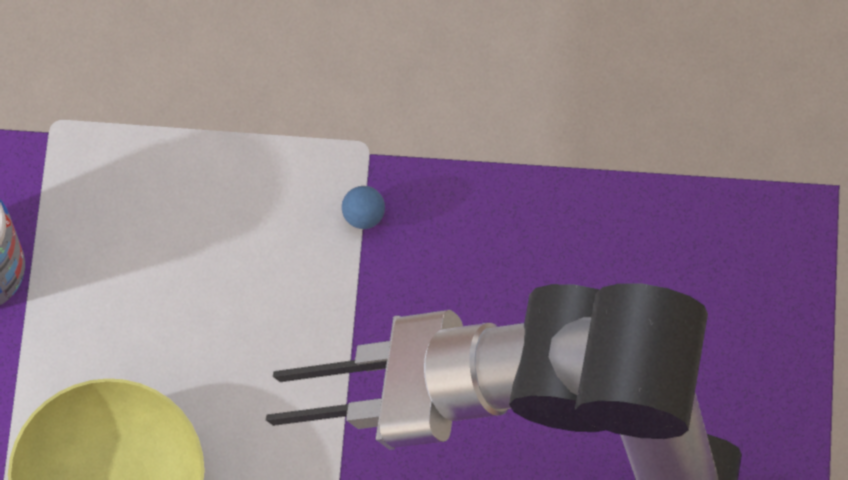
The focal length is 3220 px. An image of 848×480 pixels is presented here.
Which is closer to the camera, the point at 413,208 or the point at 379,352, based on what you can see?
the point at 379,352

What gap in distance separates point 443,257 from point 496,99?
1.027m

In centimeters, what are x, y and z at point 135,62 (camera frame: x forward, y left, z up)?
(397.9, 35.6, 21.9)

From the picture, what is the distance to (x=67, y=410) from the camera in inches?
113.06

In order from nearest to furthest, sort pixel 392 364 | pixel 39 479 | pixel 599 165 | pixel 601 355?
pixel 601 355 → pixel 392 364 → pixel 39 479 → pixel 599 165

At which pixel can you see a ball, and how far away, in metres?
(363,207), 2.927 metres

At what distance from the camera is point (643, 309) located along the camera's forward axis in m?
2.385

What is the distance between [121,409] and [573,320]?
547 mm

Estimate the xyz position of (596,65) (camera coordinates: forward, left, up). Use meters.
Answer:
(3.973, -0.213, 0.215)

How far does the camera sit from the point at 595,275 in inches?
115.94

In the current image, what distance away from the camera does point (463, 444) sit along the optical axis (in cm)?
289.1

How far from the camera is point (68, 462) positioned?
113.44 inches

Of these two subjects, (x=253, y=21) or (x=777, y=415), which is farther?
(x=253, y=21)

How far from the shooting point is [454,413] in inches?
101.27

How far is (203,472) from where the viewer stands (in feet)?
9.275

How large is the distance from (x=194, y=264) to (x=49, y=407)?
0.653ft

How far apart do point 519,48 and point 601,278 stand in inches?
42.28

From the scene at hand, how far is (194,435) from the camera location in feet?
9.313
